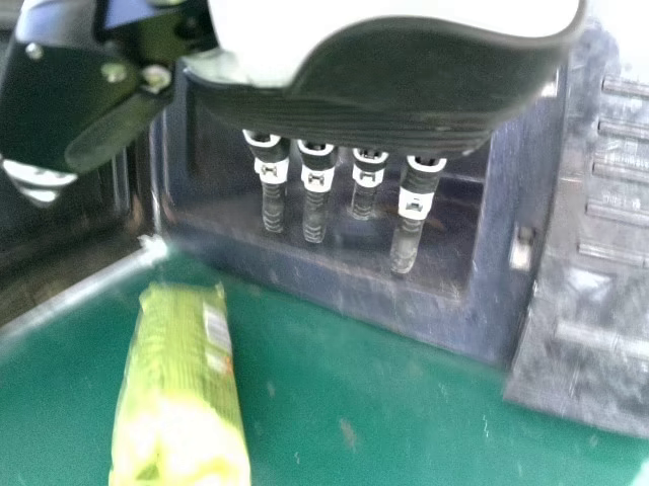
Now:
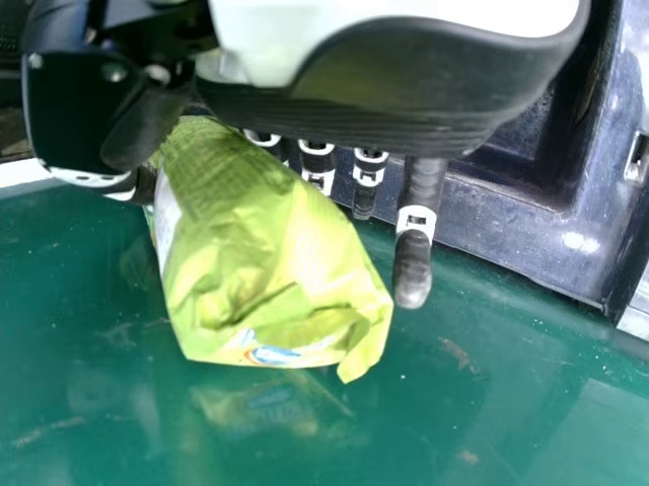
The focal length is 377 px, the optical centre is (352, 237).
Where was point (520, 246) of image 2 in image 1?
[431, 326]
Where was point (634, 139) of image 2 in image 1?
[514, 233]
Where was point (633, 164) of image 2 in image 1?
[516, 255]
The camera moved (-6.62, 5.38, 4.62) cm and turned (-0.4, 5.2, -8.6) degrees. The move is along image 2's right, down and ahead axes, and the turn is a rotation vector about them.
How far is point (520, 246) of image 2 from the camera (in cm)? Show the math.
Match in image 1: (431, 326)
Lens distortion: too large to triangulate
Estimated depth ≈ 18.2 cm
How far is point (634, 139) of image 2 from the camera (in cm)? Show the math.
Match in image 1: (514, 233)
Lens distortion: too large to triangulate
Estimated depth ≈ 14.5 cm
